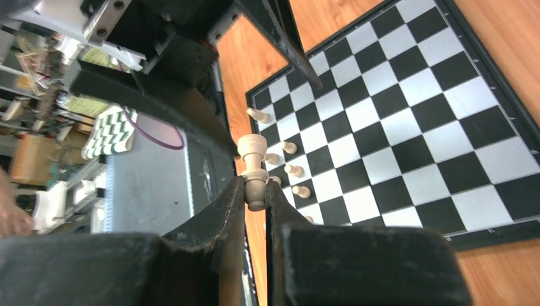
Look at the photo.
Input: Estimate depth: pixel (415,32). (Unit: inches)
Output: 13.0 inches
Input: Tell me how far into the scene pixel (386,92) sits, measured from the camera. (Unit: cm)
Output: 33.5 centimetres
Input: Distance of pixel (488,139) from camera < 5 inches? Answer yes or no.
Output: no
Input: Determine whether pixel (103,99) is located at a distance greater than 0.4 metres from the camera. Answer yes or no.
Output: no
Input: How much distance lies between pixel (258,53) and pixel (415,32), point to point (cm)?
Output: 28.3 centimetres
